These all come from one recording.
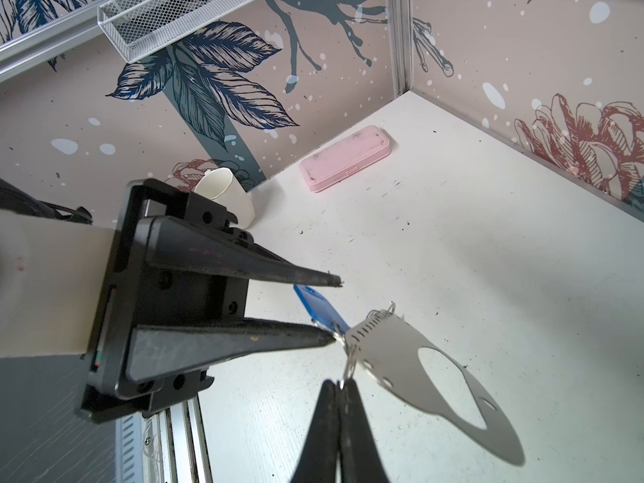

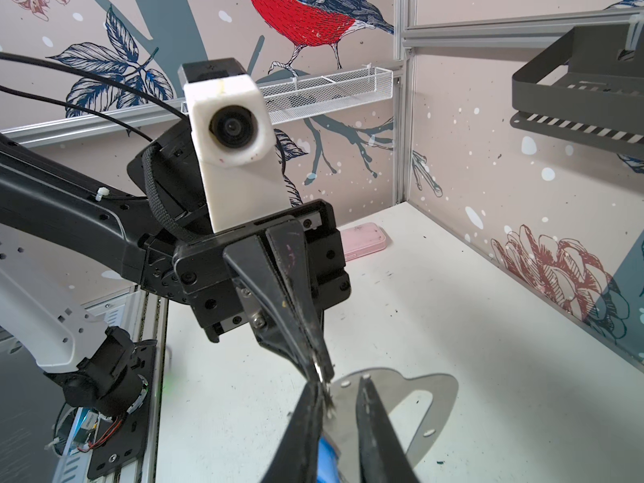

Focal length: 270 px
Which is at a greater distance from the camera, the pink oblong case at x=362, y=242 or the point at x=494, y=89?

the pink oblong case at x=362, y=242

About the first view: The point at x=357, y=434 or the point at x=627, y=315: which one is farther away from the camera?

the point at x=627, y=315

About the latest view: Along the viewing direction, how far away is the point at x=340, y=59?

64.6cm

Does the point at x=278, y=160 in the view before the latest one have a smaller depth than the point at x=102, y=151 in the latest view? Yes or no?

no

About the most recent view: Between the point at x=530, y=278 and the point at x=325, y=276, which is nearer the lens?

the point at x=325, y=276

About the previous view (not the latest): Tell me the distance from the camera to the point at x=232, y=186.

53.8cm

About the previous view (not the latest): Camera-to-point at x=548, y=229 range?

41.2cm

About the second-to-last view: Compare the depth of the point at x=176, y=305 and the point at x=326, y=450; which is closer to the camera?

the point at x=326, y=450

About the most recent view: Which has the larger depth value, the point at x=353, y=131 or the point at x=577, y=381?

the point at x=353, y=131

